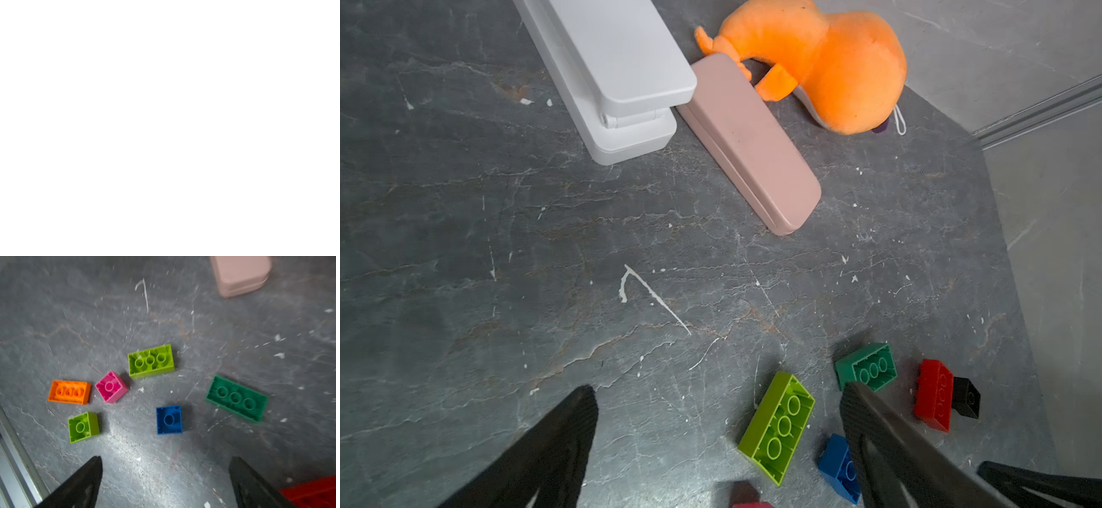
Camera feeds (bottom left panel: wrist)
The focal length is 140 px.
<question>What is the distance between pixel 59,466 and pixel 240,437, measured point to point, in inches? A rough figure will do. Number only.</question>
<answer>10</answer>
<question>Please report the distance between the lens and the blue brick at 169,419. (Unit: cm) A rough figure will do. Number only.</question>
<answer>19</answer>
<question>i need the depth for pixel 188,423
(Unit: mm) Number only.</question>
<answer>190</answer>
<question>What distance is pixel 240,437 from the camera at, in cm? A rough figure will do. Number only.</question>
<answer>18</answer>
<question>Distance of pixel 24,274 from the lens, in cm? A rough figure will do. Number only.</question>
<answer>32</answer>
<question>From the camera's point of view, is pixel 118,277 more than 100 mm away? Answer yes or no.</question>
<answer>yes</answer>
